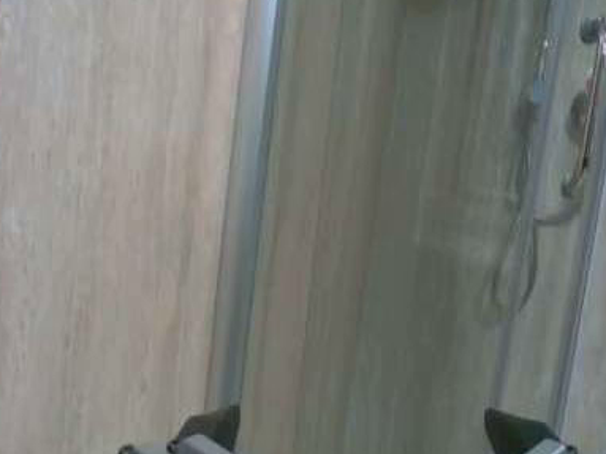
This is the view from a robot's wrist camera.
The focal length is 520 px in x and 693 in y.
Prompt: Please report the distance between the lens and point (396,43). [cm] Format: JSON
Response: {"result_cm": 70.1}

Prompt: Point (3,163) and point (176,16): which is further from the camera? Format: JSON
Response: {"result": "point (176,16)"}

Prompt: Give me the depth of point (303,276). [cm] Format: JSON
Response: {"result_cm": 73.5}

